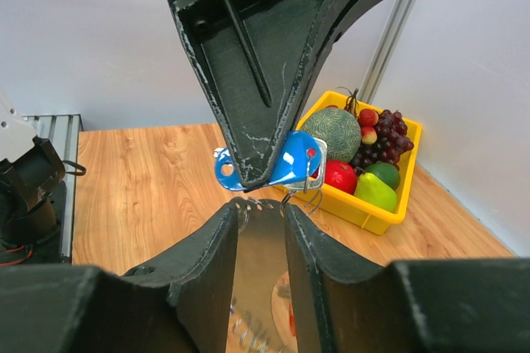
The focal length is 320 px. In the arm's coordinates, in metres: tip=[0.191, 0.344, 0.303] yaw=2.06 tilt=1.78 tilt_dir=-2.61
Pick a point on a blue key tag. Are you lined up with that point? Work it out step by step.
Blue key tag: at (297, 165)
Where the gripper would land if lowered straight down: (252, 212)
Error right in the picture ≈ 0.015 m
Error up in the picture ≈ 0.005 m
Picture right, in the arm's axes = (cos(yaw), sin(yaw)) = (cos(2.06), sin(2.06)) = (-0.470, 0.883)
Picture up, in the arm's axes = (-sin(yaw), cos(yaw)) = (-0.883, -0.470)
Move = error right × picture right + error up × picture up = 0.015 × (-0.470, 0.883) + 0.005 × (-0.883, -0.470) = (-0.011, 0.011) m
Target = tip + move = (0.191, 0.344) + (-0.011, 0.011) = (0.180, 0.355) m
Length of the move = √((-0.011)² + 0.011²) = 0.016 m
Lined up (within 0.02 m)? 0.016 < 0.02, so yes
